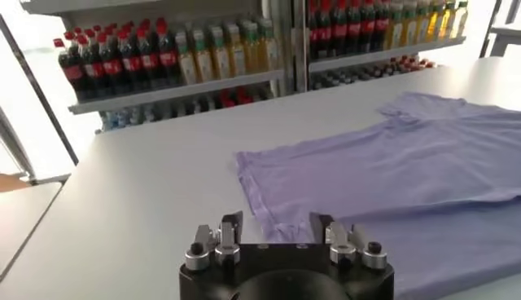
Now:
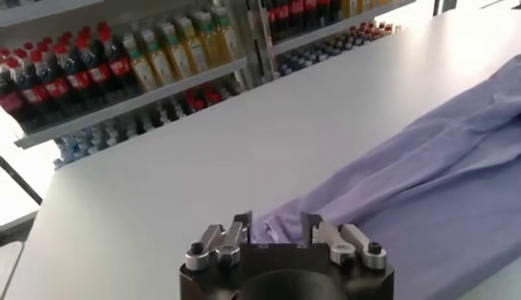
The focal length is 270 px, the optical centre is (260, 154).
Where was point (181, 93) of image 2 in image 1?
[217, 91]
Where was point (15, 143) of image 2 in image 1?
[68, 108]
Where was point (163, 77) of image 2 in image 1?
[203, 73]
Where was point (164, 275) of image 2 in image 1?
[164, 228]
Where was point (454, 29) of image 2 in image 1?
[486, 75]
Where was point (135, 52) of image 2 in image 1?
[184, 48]
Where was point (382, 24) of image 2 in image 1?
[423, 61]
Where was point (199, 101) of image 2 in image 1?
[231, 100]
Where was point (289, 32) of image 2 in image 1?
[329, 53]
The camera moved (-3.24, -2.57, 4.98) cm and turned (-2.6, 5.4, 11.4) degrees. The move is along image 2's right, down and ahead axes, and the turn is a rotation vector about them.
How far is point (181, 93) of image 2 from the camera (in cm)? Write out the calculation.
Same point in image 1: (217, 91)
Lens distortion: small
With the camera's turn undone = (217, 91) rotated by (2.6, -5.4, -11.4) degrees = (177, 89)
Shift in x = 177 - 181 = -4 px, too small to triangulate
Depth: about 123.6 cm
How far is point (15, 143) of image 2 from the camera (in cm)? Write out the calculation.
Same point in image 1: (68, 108)
Lens distortion: small
With the camera's turn undone = (68, 108) rotated by (2.6, -5.4, -11.4) degrees = (18, 136)
Shift in y = 136 - 143 = -7 px, too small to triangulate
Depth: about 93.0 cm
